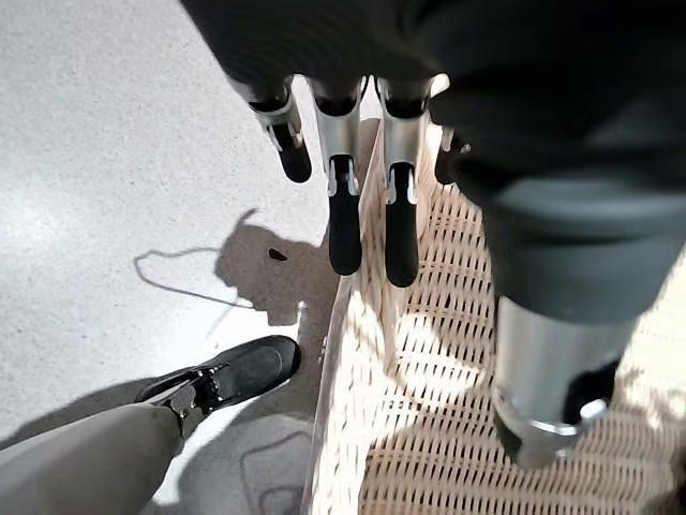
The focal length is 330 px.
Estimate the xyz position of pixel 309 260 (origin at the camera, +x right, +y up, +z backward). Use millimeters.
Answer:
(-62, 25, -502)

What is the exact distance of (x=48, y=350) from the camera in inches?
16.41

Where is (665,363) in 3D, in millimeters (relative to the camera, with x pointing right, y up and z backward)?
(203, -56, -216)

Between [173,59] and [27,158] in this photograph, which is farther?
[173,59]

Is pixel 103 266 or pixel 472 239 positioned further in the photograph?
pixel 103 266

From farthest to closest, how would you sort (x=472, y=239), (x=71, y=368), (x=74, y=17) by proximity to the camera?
(x=74, y=17) → (x=71, y=368) → (x=472, y=239)

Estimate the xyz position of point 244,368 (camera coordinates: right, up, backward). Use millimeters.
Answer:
(-136, -119, -434)

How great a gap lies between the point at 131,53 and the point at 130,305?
0.370 metres

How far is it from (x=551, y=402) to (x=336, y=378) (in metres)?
0.088

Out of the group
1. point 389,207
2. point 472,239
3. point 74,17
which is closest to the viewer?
point 389,207

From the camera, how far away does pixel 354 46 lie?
0.209ft

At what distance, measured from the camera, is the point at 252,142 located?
0.510 metres

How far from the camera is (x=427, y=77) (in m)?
0.082

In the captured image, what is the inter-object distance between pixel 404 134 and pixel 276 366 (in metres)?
0.390

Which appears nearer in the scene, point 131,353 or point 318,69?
point 318,69

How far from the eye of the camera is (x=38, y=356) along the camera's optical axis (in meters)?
0.413

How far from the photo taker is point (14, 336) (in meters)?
0.411

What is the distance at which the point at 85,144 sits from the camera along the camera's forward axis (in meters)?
0.458

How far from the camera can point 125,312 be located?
441 millimetres

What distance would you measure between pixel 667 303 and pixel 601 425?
9.0 cm

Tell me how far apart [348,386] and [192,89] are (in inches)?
21.26

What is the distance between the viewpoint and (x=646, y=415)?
21.3 cm

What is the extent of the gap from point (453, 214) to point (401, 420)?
123 millimetres
